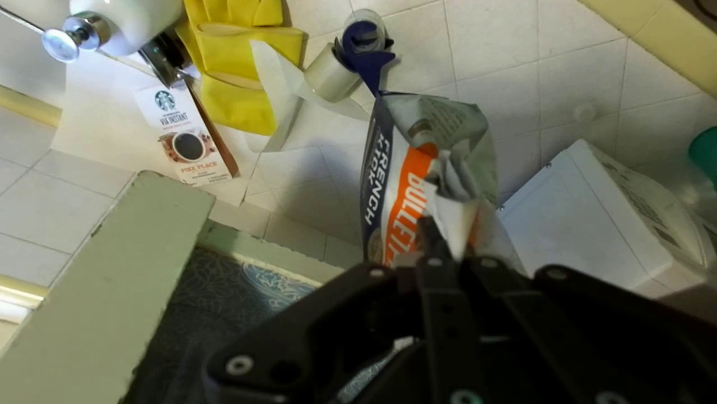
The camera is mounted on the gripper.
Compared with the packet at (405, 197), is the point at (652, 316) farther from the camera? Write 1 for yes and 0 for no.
0
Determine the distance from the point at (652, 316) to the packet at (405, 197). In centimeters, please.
9.7 centimeters.
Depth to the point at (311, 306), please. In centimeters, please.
10.5 centimeters.
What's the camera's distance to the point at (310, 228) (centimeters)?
73.5 centimeters.
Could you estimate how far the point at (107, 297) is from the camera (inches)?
7.2 inches.
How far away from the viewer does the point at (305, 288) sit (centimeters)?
28.0 centimeters.
